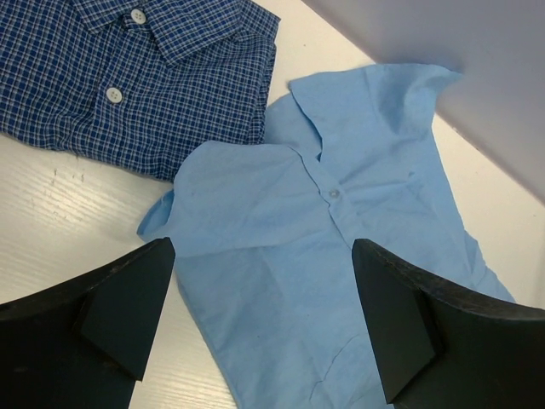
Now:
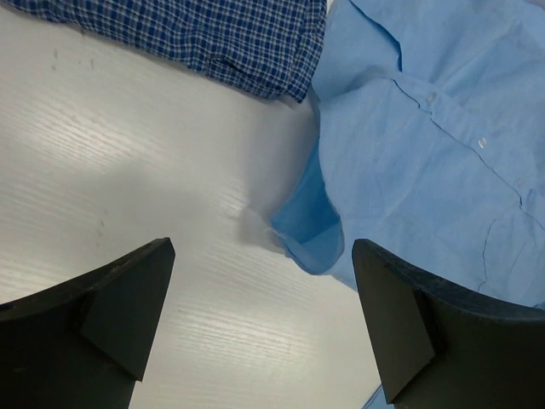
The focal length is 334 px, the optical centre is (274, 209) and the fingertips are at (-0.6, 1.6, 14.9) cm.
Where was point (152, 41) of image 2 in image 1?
[128, 163]
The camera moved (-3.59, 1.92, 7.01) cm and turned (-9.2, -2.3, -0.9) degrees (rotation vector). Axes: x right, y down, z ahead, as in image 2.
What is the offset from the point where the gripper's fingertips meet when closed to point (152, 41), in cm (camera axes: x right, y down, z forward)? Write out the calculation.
Match in image 1: (128, 163)
Lens distortion: small
Corrected for the turn = (128, 163) rotated by (9.2, 2.3, 0.9) degrees = (140, 106)
Disparity in y = 106 - 41 = 65 px
Pixels from centre = 106 - 209 = -103 px
Depth = (focal length · move down - pixels from centre · move ahead) / disparity = (334 · 1.92 - (-103) · 7.01) / 65 = (641.28 - (-722.03)) / 65 = 1363.31 / 65 = 21.0 cm
Right of the camera ≈ -7.8 cm
Down from the camera ≈ -10.7 cm
From the fingertips = (right, down, depth) - fingertips = (-7.8, -10.7, 21.0) - (-0.6, 1.6, 14.9) = (-7.2, -12.3, 6.1) cm
Between the fingers? no
